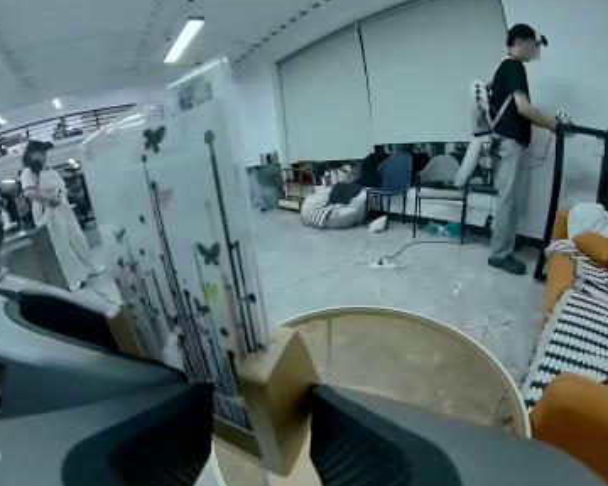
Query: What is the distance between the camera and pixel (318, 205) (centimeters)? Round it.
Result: 328 cm
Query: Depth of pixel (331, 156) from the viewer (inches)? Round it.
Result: 147 in
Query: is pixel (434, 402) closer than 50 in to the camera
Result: yes
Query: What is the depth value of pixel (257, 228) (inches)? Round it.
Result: 128 in
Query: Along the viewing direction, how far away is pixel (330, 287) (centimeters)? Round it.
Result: 166 cm
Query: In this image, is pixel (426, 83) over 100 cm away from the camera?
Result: yes
